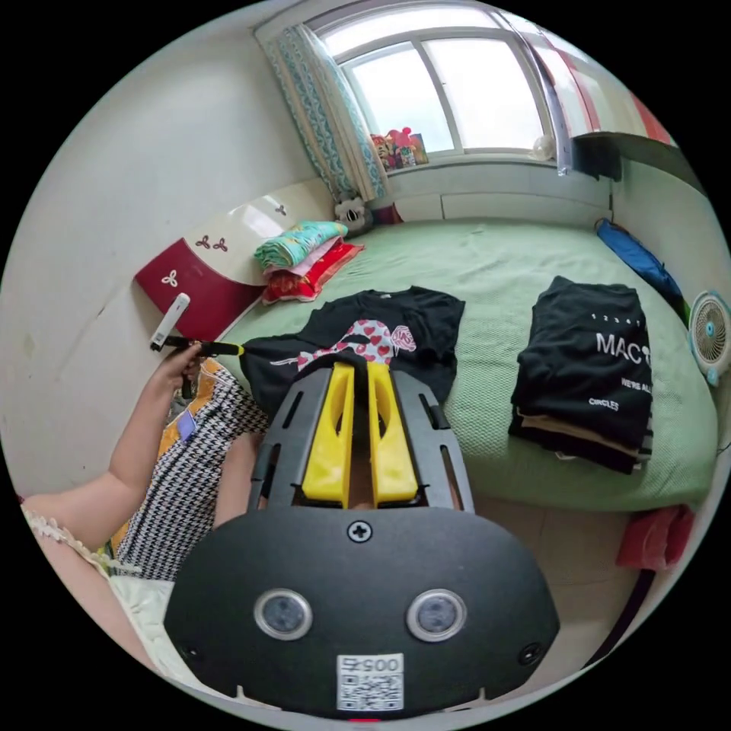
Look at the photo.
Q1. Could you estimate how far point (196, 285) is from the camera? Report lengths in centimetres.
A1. 92.3 cm

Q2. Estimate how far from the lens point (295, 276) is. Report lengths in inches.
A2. 44.2 in

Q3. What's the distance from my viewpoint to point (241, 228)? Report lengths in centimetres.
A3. 107.2 cm

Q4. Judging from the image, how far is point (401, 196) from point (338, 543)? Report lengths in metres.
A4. 2.144 m

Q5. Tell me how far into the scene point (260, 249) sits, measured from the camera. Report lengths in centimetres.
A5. 110.4 cm

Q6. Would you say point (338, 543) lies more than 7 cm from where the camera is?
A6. No

